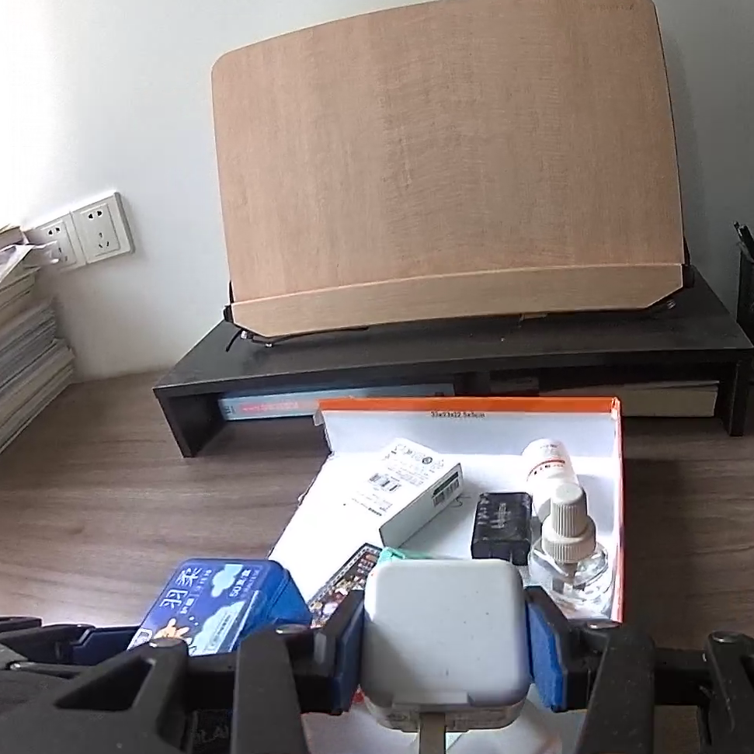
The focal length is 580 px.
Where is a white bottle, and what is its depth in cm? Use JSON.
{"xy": [547, 463], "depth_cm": 36.2}
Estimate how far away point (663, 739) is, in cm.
22.4
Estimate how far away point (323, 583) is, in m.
0.350
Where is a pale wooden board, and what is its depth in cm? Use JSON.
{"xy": [457, 148], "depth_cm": 40.9}
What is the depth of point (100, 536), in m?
0.427
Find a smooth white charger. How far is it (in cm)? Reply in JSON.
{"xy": [444, 643], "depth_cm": 11.8}
